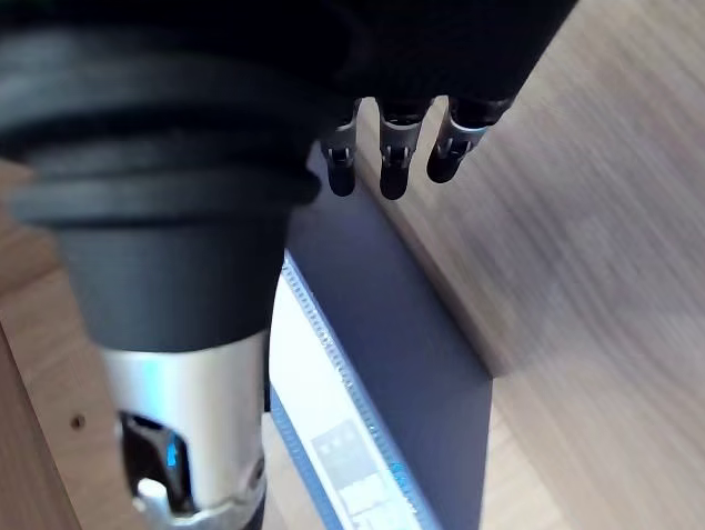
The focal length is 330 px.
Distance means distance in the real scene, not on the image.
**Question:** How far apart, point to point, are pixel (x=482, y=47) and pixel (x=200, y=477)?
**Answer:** Just about 9.9 cm.

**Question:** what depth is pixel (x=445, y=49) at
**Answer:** The depth is 6.5 cm.

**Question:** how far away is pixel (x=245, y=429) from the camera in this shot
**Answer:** Looks like 6.6 cm.

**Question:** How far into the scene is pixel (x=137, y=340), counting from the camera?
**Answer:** Looks like 5.6 cm.

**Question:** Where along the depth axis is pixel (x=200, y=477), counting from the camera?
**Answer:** It's 6.1 cm away.

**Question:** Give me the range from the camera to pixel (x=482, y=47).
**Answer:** About 6.6 cm from the camera.

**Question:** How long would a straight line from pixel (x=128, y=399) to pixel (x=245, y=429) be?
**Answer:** ~2.3 cm

